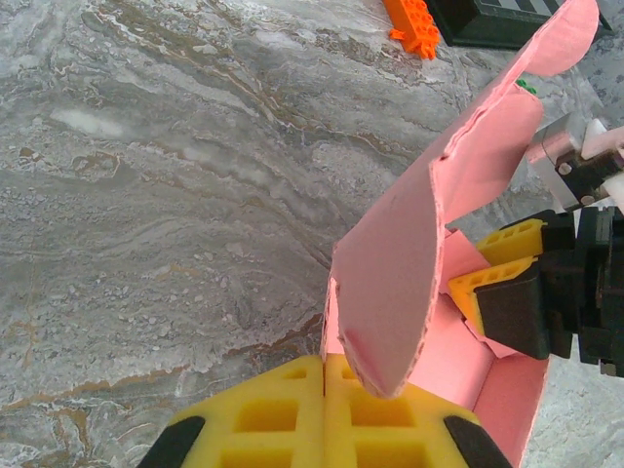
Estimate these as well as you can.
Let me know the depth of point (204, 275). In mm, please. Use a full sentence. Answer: Point (204, 275) has a depth from the camera of 206 millimeters.
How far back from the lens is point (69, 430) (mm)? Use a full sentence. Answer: The estimated depth of point (69, 430) from the camera is 157 millimeters.
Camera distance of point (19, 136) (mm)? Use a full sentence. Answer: Looking through the camera, point (19, 136) is about 187 millimeters away.
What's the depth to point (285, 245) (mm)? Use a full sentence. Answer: The camera is separated from point (285, 245) by 235 millimeters.
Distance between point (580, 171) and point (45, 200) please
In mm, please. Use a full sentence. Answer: As the crow flies, point (580, 171) to point (45, 200) is 259 millimeters.
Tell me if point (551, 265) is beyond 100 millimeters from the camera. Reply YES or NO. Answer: YES
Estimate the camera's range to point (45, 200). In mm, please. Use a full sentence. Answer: The camera sees point (45, 200) at a depth of 183 millimeters.
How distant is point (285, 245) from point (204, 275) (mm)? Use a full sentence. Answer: The distance from point (204, 275) to point (285, 245) is 53 millimeters.
